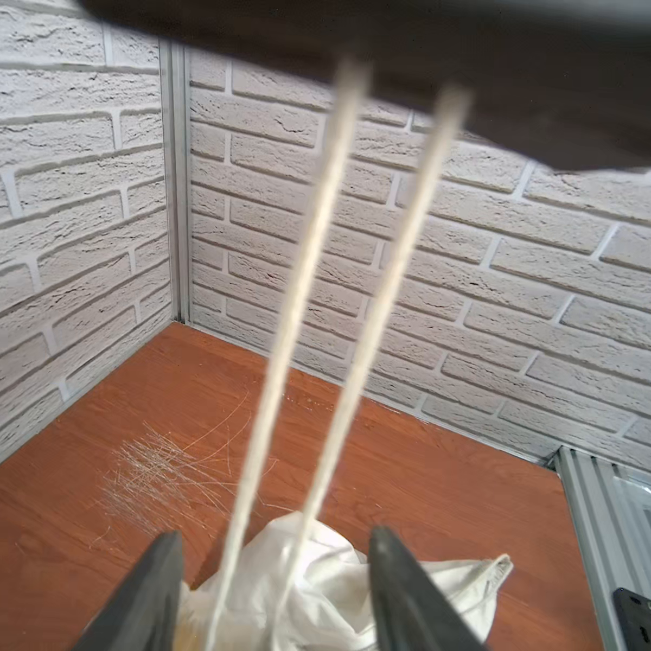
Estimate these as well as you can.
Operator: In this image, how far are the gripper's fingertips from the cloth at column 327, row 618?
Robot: Approximately 25.9 centimeters
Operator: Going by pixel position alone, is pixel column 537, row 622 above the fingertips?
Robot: No
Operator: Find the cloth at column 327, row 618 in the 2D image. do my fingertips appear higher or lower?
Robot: Higher
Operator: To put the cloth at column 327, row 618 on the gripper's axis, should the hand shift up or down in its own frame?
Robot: Down
